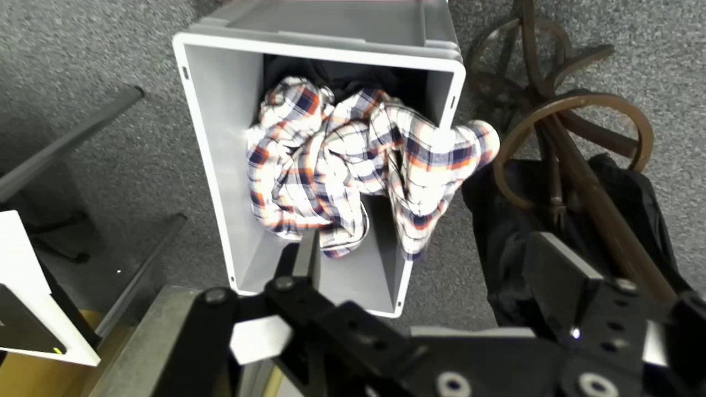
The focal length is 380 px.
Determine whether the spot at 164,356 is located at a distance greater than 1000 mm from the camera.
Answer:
Yes
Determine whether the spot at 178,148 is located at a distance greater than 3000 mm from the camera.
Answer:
No
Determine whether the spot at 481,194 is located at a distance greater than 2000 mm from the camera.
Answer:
No
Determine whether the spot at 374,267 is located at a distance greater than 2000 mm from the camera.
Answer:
No
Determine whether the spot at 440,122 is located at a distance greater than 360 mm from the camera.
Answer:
Yes
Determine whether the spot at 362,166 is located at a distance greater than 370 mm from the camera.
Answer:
Yes
